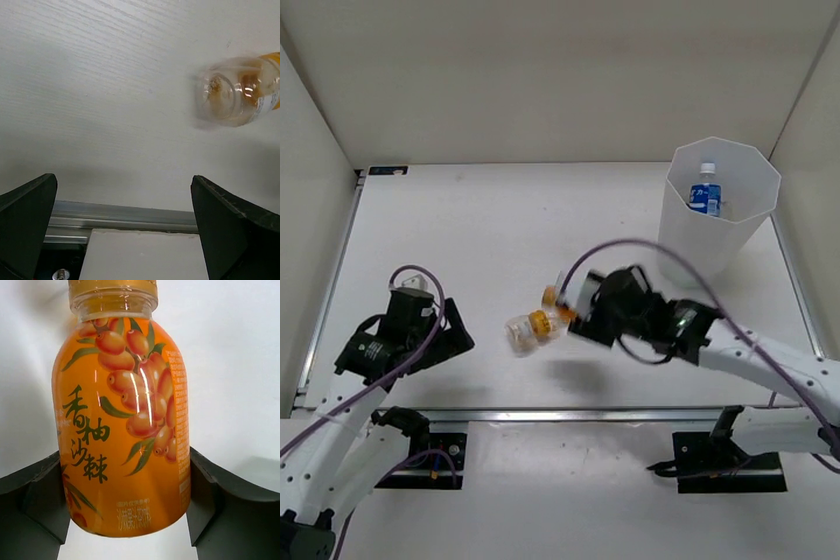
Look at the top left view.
Would a 3cm advance of the TCP along its approach vector fall short of the metal rail at (123, 216)?
[1] No
[2] Yes
=> 2
